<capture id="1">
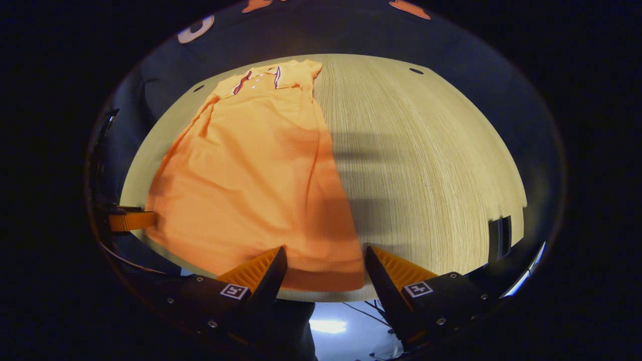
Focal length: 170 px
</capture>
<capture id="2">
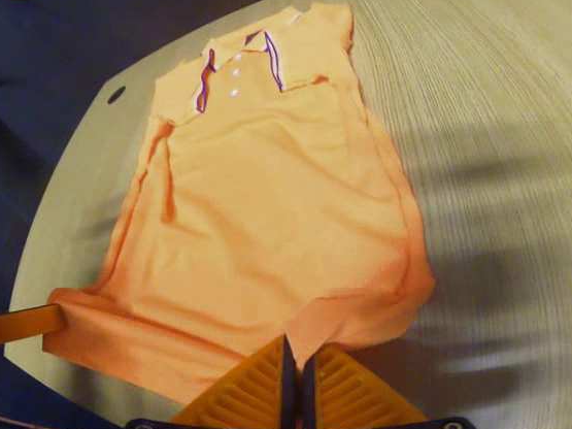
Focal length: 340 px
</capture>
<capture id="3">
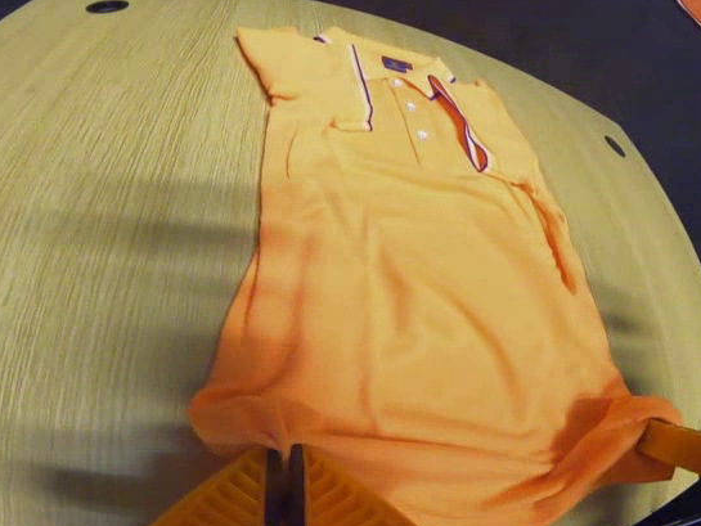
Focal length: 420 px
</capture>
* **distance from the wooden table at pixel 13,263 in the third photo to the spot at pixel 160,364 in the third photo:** 11.8 centimeters.
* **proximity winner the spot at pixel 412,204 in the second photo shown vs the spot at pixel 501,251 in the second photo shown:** The spot at pixel 501,251 in the second photo shown.
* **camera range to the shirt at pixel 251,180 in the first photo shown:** 17.6 centimeters.
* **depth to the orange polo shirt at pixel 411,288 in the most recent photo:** 26.9 centimeters.
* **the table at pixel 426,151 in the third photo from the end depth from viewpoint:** 18.5 centimeters.
